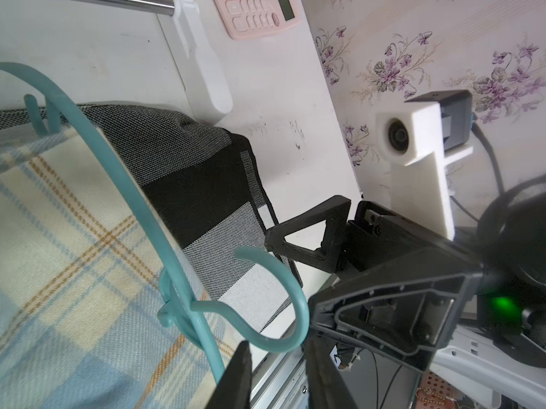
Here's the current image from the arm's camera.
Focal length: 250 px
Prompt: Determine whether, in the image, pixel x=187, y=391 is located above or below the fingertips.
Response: below

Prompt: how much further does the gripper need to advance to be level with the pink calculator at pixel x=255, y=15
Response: 0.406 m

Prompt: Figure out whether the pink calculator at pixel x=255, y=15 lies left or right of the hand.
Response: left

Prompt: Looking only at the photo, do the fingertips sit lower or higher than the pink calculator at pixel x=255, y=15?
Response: lower

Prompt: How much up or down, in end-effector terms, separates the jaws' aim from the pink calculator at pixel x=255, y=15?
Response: 0.170 m up

